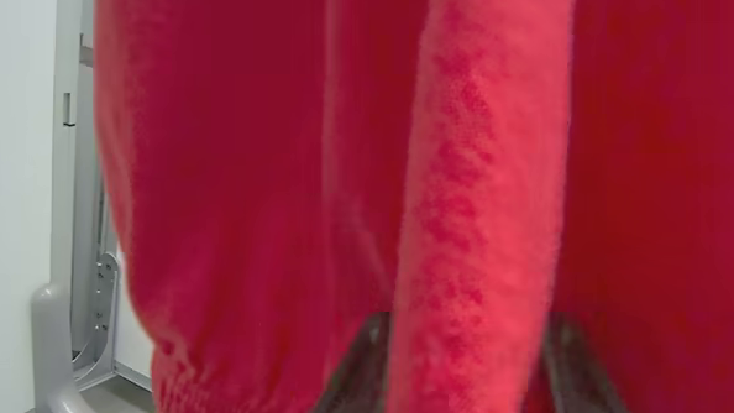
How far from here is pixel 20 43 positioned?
2.009 ft

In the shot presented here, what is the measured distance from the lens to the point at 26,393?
29.47 inches

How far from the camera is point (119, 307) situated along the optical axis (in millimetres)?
862

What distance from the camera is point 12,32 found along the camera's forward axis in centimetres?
60.1

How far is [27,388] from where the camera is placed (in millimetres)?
750

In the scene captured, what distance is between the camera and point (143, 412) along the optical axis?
3.013 feet

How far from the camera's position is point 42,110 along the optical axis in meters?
0.66

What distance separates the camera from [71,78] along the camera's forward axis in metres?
0.67

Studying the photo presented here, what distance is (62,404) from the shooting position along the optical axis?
75.1cm
